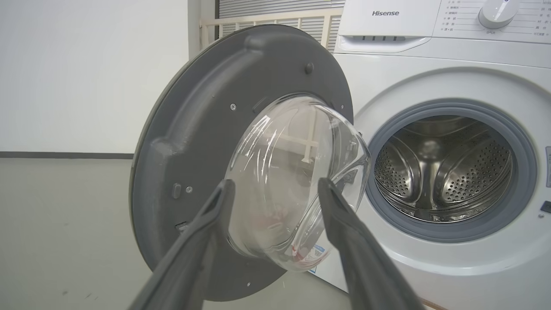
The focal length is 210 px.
Prompt: Which is more close to camera, the point at <400, 94> or the point at <459, 178>?
Response: point at <400, 94>

Prompt: what is distance of the point at <474, 67> to the camera
Answer in mm.
Response: 372

Prompt: Please compute the straight-line distance between the point at <459, 178> and the point at <491, 20>. Answer in mm.
Response: 545

Prompt: Which of these is closer to the viewer: the point at <373, 26> or the point at <336, 100>?
Response: point at <336, 100>

Prompt: Work out how far the point at <491, 20> is from the camera's viewpoint. Answer in mm.
Response: 350

Prompt: Tell me how far into the scene the point at <432, 234> sits, measured from the camera. Answer in mm.
Response: 494

Prompt: I'm wondering how far the point at <336, 100> is from the point at <373, 26>. Answer in mm.
Response: 221

